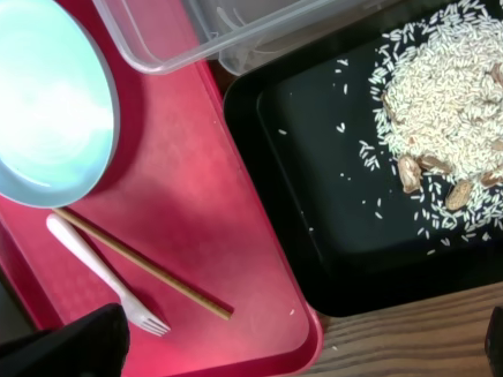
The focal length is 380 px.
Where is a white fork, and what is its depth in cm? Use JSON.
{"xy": [140, 315], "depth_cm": 35.6}
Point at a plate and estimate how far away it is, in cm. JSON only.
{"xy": [29, 99], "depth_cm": 32.0}
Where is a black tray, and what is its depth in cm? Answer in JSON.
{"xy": [365, 269], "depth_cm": 30.2}
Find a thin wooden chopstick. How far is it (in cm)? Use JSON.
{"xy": [65, 215], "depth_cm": 34.5}
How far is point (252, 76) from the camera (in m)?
0.249
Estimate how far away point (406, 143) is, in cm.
26.4
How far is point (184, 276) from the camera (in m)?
0.343
